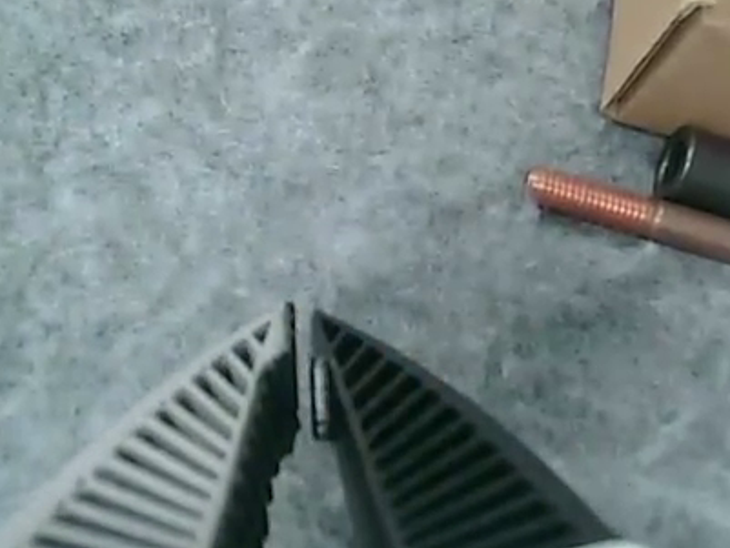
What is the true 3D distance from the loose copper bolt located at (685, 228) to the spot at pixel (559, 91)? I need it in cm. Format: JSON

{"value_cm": 4.7}

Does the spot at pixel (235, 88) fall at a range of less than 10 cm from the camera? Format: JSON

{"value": false}

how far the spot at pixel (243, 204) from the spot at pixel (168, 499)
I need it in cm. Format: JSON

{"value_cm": 9.9}

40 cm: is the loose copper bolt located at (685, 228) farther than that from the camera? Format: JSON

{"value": false}

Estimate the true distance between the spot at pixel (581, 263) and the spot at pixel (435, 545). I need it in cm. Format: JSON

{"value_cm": 11.3}

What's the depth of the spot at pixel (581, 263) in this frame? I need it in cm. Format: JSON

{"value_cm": 18.7}

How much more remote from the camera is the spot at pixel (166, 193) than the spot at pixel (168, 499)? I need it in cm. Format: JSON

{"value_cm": 8.9}

